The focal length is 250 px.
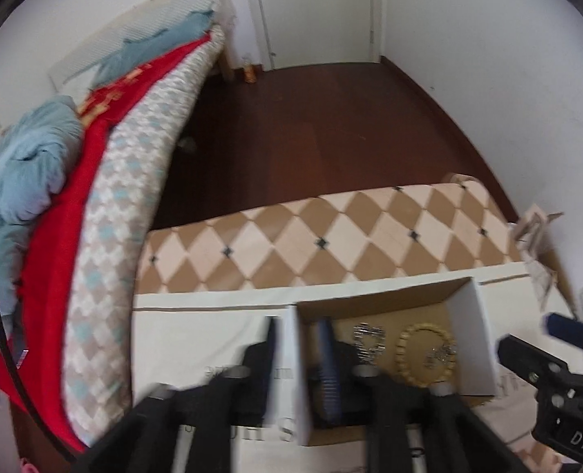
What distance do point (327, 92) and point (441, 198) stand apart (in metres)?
1.34

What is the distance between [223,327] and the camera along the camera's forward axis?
0.875ft

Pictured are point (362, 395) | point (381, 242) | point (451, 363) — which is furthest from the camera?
point (381, 242)

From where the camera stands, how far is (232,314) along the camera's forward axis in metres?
0.27

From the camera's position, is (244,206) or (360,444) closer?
(360,444)

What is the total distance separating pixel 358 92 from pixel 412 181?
80.1 centimetres

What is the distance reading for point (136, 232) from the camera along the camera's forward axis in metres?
0.40

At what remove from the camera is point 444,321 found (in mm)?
234

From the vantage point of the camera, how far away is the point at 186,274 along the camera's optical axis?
0.31 meters

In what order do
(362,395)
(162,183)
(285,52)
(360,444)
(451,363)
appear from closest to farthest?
(362,395), (360,444), (451,363), (162,183), (285,52)

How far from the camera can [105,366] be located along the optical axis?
0.26 metres

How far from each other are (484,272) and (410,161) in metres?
0.86

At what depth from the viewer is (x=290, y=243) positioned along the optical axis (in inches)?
12.29

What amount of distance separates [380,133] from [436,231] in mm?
974

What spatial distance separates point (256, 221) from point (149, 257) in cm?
17.2

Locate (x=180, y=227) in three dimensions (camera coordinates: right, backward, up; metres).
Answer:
(-0.165, -0.349, 0.016)

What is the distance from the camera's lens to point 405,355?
22.4 cm

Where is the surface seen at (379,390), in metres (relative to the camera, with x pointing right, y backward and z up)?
(0.028, -0.065, -0.048)

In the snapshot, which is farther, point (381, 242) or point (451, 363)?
point (381, 242)

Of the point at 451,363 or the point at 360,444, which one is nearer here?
the point at 360,444

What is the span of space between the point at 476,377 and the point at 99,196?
65.5 centimetres

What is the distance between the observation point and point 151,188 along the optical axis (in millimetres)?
468

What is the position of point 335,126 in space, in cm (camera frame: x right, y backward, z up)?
(21.6, -115.6, 55.4)
